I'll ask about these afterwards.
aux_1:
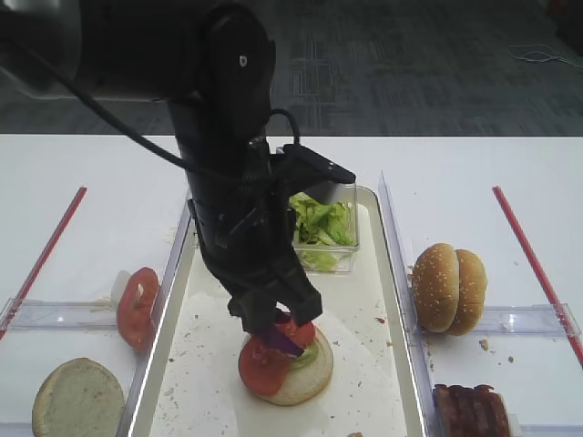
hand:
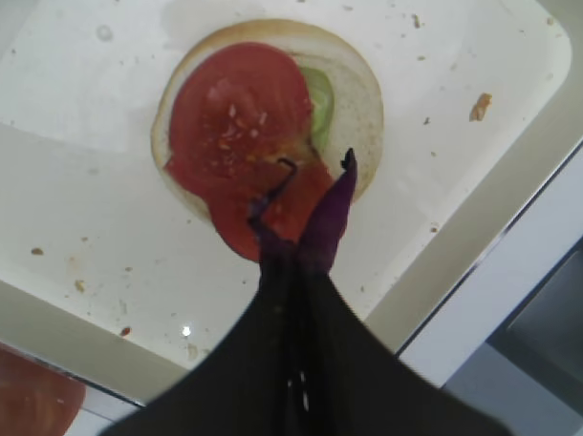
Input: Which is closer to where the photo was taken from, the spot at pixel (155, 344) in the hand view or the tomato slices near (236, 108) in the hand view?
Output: the tomato slices near (236, 108) in the hand view
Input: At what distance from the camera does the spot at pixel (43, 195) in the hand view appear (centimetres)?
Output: around 19.9 cm
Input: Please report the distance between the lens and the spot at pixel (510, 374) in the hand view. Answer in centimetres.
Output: around 37.9 cm
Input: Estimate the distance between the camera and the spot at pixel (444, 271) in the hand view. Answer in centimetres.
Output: around 22.3 cm
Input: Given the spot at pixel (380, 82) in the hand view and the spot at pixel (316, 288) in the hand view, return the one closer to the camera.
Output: the spot at pixel (316, 288) in the hand view
